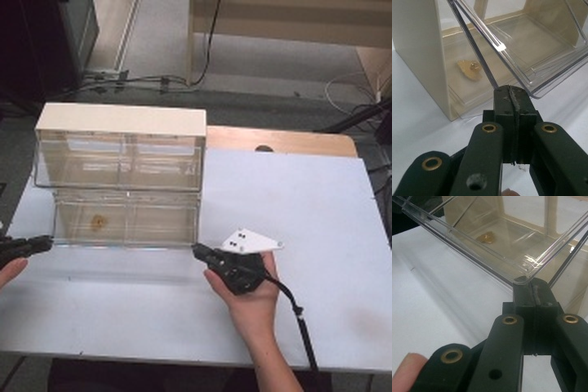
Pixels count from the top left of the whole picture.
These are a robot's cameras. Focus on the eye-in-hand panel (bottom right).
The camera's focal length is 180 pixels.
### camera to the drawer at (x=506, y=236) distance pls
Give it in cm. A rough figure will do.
Around 30 cm.

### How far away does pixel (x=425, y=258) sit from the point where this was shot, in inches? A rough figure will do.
Close to 12 in.

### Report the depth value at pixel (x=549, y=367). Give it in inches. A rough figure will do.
It's roughly 6 in from the lens.

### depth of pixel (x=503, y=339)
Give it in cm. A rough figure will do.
6 cm, roughly.

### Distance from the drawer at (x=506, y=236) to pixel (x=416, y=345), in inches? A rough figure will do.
I get 8 in.

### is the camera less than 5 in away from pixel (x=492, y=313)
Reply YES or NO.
NO

